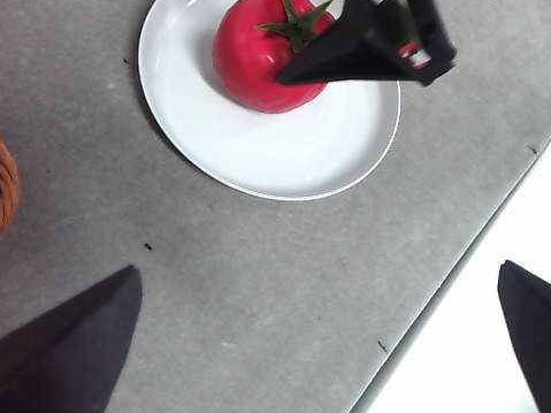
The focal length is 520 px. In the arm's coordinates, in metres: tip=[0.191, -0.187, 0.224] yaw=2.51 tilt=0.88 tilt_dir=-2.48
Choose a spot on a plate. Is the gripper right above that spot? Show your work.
Plate: at (306, 153)
Where the gripper would land: (211, 361)
Offset right in the image ≈ 0.052 m
Offset up in the image ≈ 0.134 m
Image right, in the arm's axes = (cos(yaw), sin(yaw)) = (cos(2.51), sin(2.51)) = (-0.807, 0.590)
Image up, in the arm's axes = (-sin(yaw), cos(yaw)) = (-0.590, -0.807)
Move = offset right * image right + offset up * image up = 0.052 * (-0.807, 0.590) + 0.134 * (-0.590, -0.807) = (-0.121, -0.077) m
Goal = tip + move = (0.191, -0.187) + (-0.121, -0.077) = (0.070, -0.264) m
Length of the move = sqrt((-0.121)^2 + (-0.077)^2) = 0.143 m
Lined up (within 0.02 m)? 0.143 >= 0.02, so no
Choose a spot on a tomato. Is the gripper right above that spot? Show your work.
Tomato: at (252, 50)
Where the gripper would land: (211, 361)
Offset right in the image ≈ 0.000 m
Offset up in the image ≈ 0.171 m
Image right, in the arm's axes = (cos(yaw), sin(yaw)) = (cos(2.51), sin(2.51)) = (-0.807, 0.590)
Image up, in the arm's axes = (-sin(yaw), cos(yaw)) = (-0.590, -0.807)
Move = offset right * image right + offset up * image up = 0.000 * (-0.807, 0.590) + 0.171 * (-0.590, -0.807) = (-0.101, -0.138) m
Goal = tip + move = (0.191, -0.187) + (-0.101, -0.138) = (0.090, -0.325) m
Length of the move = sqrt((-0.101)^2 + (-0.138)^2) = 0.171 m
Lined up (within 0.02 m)? 0.171 >= 0.02, so no
